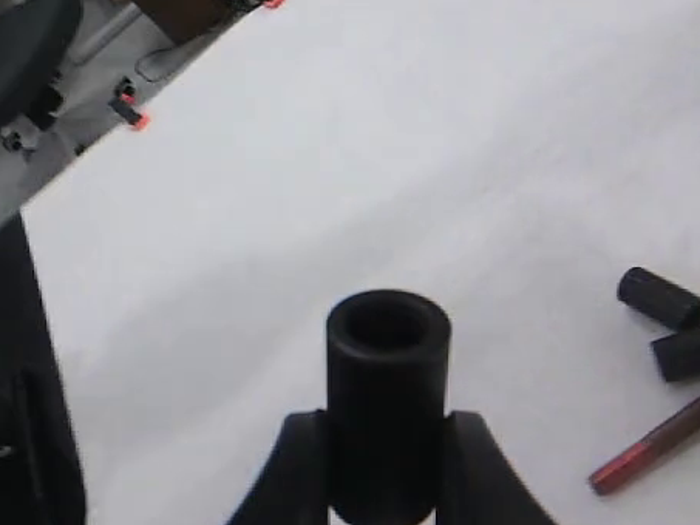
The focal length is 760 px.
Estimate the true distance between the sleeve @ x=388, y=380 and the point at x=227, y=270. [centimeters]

40.0 centimeters or so.

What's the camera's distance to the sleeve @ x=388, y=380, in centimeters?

10.2 centimeters from the camera.

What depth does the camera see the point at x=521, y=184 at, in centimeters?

About 40.9 centimeters.

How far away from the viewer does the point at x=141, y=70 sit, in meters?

2.513 meters or so.

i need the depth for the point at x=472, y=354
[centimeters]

Estimated at 36.4 centimeters.

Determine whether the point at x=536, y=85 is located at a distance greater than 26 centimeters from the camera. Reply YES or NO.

YES

